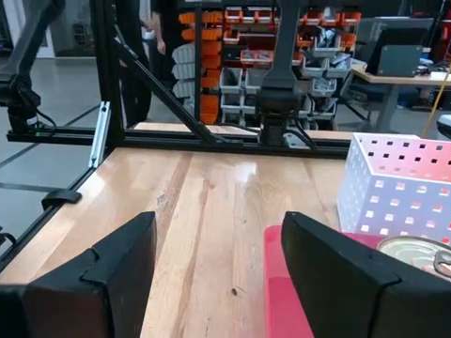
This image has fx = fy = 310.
fingers-to-can vertical offset, gripper frame: 11.2 cm down
left or right from the gripper to the can: right
remaining stroke from the gripper tips to the can: 12.9 cm
